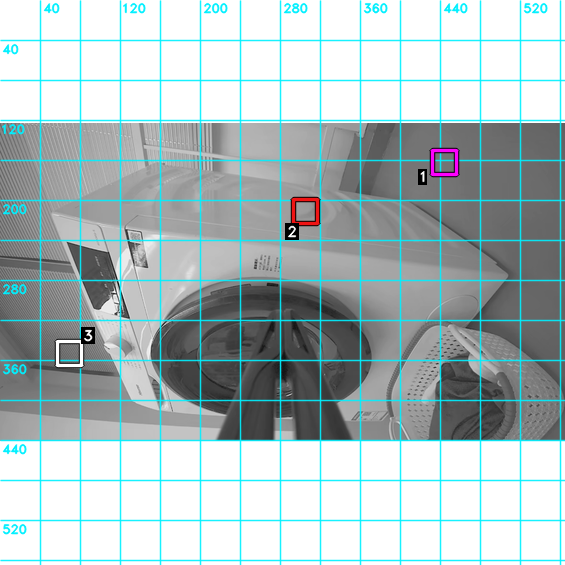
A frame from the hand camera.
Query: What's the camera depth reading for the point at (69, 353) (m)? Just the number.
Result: 1.841
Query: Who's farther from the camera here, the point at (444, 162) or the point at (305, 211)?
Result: point at (444, 162)
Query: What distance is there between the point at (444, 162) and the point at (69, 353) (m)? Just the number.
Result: 2.690
